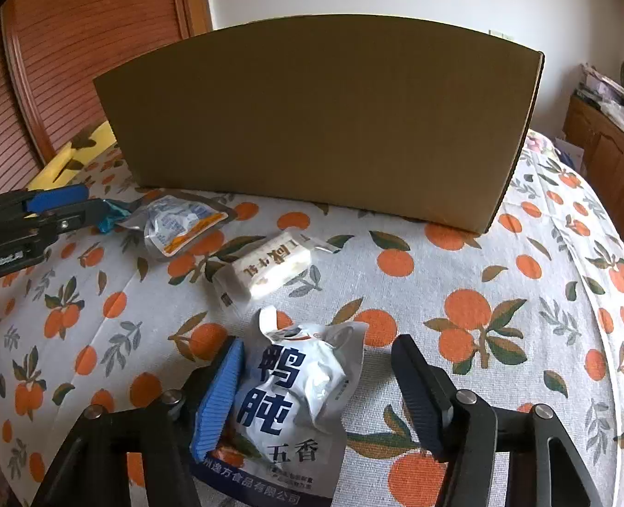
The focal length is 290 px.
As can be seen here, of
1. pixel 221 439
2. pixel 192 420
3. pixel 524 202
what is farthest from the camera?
pixel 524 202

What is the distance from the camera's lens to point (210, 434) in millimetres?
67

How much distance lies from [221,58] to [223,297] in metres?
0.131

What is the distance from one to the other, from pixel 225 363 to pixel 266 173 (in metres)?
0.131

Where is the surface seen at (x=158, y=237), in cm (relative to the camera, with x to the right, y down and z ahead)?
(-9.9, -1.1, 16.5)

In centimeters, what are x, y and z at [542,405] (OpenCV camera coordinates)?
(6.9, 4.5, 5.5)

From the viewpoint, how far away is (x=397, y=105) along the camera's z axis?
0.122 m

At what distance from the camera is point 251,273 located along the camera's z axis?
138 mm

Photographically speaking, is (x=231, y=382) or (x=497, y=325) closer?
(x=231, y=382)

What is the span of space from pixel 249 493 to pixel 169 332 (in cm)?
9.3

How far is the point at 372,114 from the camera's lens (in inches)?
5.14

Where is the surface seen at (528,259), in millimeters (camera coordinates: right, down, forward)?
(140, 2, 146)

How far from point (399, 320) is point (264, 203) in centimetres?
12.2

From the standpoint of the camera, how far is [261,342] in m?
0.109

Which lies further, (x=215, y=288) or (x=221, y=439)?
(x=215, y=288)

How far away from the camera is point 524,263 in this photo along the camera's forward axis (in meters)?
0.145

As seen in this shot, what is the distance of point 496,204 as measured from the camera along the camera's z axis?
0.143m

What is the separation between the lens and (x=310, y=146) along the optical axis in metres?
0.157

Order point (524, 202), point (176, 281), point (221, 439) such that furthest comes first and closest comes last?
point (524, 202)
point (176, 281)
point (221, 439)

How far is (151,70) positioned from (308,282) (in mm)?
170

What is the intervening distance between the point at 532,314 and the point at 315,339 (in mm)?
122

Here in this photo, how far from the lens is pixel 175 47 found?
12.0 centimetres

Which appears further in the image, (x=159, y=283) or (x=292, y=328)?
(x=159, y=283)
